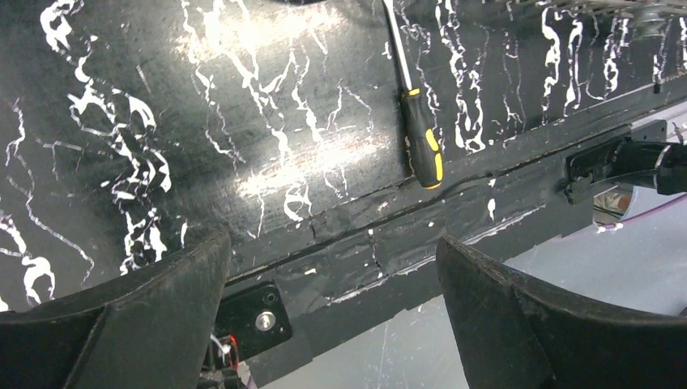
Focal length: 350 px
Looking down from my wrist, is the screwdriver at x=422, y=146 off to my left? Answer yes or no. No.
How far ahead, along the approach direction, is the screwdriver at x=422, y=146 from the gripper fingers in centimetres? 18.1 cm.
